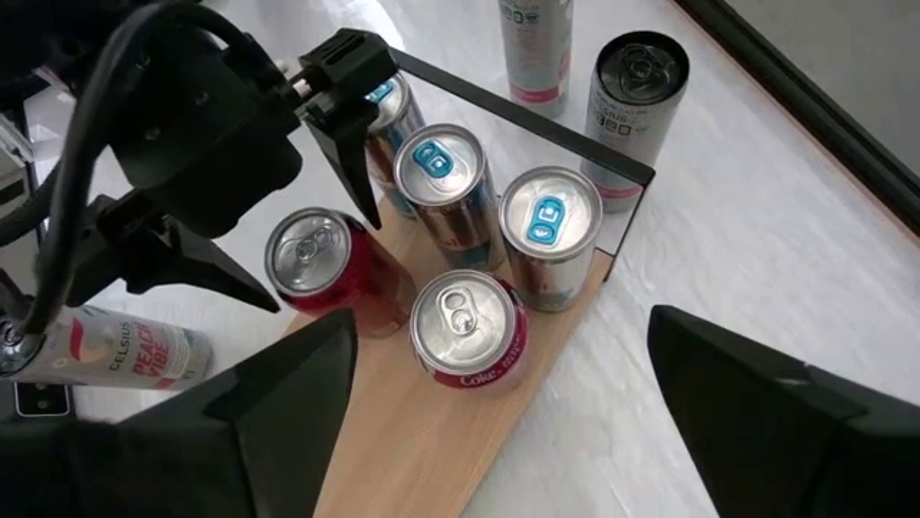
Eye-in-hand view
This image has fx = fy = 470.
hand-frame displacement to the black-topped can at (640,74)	Right 9.9 cm; up 6.1 cm; forward 20.8 cm
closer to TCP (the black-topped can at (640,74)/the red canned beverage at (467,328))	The red canned beverage
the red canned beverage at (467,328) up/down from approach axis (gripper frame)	Down 6.1 cm
